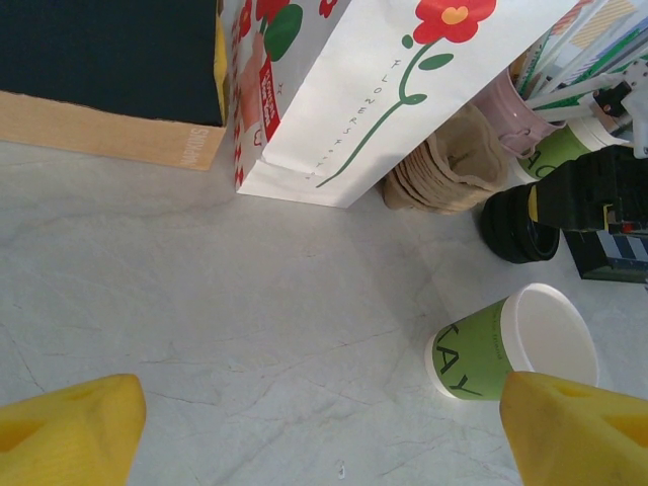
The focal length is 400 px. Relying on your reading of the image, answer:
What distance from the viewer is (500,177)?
1.233 ft

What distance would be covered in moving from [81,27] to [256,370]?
27.8 centimetres

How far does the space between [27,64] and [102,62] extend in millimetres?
45

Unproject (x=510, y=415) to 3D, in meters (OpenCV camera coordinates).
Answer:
(0.044, 0.039, 0.090)

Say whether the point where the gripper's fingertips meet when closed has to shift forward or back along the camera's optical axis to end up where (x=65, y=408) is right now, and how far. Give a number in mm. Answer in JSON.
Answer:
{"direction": "back", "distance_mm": 20}

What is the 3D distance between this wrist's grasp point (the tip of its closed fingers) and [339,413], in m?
0.229

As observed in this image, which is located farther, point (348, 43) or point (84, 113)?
point (84, 113)

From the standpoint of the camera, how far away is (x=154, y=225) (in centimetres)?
29.3

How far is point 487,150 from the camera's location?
1.284 feet

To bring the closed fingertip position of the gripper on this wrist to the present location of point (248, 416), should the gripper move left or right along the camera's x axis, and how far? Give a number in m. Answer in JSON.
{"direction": "left", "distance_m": 0.048}

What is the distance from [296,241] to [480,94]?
269mm

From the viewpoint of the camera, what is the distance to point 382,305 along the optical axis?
36.2 cm

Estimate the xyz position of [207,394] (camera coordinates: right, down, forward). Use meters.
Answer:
(-0.074, 0.100, 0.263)

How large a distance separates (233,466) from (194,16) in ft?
1.162

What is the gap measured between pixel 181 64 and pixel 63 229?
6.09 inches

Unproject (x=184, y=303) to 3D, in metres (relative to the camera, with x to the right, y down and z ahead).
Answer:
(-0.094, 0.042, 0.281)

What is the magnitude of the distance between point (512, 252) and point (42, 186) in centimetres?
44.2

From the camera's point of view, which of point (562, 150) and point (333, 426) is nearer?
point (333, 426)

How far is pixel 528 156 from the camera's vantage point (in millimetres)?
550

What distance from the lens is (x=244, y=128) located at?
1.078 feet

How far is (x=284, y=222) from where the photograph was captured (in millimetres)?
349

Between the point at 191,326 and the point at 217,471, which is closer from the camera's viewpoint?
the point at 217,471

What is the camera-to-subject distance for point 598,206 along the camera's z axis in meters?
0.326

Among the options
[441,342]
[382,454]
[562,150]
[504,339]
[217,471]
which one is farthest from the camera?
[562,150]

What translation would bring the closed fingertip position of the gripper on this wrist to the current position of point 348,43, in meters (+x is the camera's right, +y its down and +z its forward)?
(0.015, -0.142, 0.118)

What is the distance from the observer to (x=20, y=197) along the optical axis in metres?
0.258

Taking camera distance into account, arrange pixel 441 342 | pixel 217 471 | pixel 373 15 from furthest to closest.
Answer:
pixel 441 342 > pixel 217 471 > pixel 373 15
